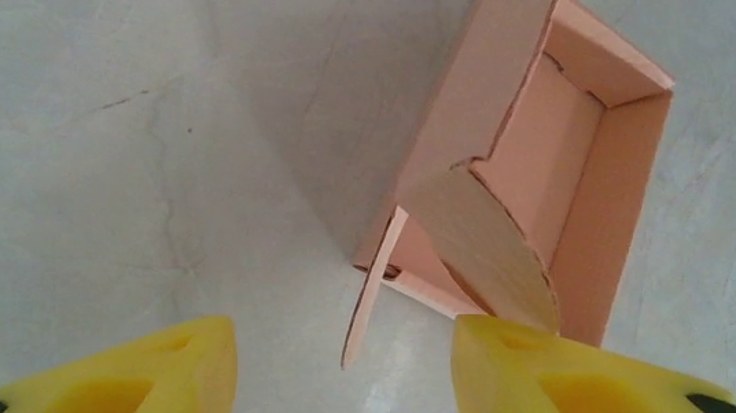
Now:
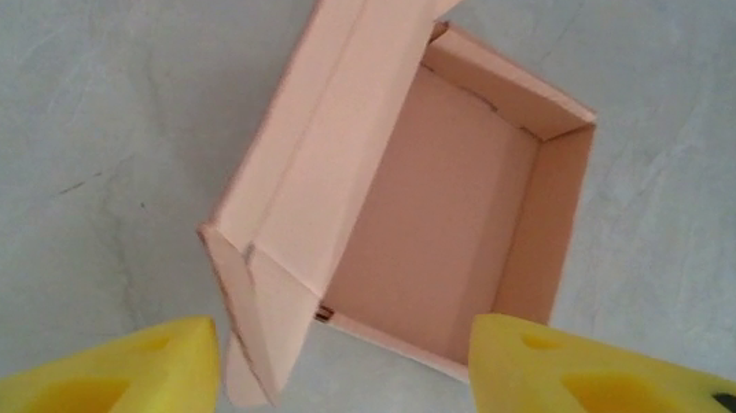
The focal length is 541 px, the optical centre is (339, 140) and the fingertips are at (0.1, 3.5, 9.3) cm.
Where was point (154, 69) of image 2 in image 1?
out of view
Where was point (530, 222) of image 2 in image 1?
[591, 193]
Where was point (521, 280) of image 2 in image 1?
[578, 253]
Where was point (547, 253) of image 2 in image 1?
[610, 226]
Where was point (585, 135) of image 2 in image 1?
[660, 103]
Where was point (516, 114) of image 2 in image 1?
[585, 76]
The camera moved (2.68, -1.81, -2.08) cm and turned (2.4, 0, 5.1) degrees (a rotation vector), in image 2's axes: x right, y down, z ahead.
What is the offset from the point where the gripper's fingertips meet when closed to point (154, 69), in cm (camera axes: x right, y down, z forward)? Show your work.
Match in image 1: out of view, so can't triangulate
Depth by eye ~ 24.5 cm
Right of the camera = (x - centre x) * depth / focal length = (154 - 339) * 24.5 / 541 = -8.4 cm
Down from the camera = (y - centre y) * depth / focal length = (69 - 140) * 24.5 / 541 = -3.2 cm
From the fingertips = (right, down, depth) - fingertips = (-8.4, -3.2, 24.5) - (0.1, 3.5, 9.3) = (-8.5, -6.7, 15.2) cm
Between the fingers? no
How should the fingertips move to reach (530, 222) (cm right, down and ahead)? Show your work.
Match in image 1: (591, 193)
Lens distortion: small
Without the rotation = (591, 193) rotated by (-2.4, 0, -5.1) degrees = (597, 193)
Shift in x = 597 - 530 = 67 px
Pixels from centre = 597 - 339 = 258 px
Depth = (focal length * move right - pixels from centre * move ahead) / shift = (541 * 2.68 - 258 * (-2.08)) / 67 = (1449.88 - (-536.64)) / 67 = 1986.52 / 67 = 29.6 cm
Right of the camera = (x - centre x) * depth / focal length = (530 - 339) * 29.6 / 541 = 10.5 cm
Down from the camera = (y - centre y) * depth / focal length = (222 - 140) * 29.6 / 541 = 4.5 cm
From the fingertips = (right, down, depth) - fingertips = (10.5, 4.5, 29.6) - (0.1, 3.5, 9.3) = (10.4, 1.0, 20.3) cm
Between the fingers? no
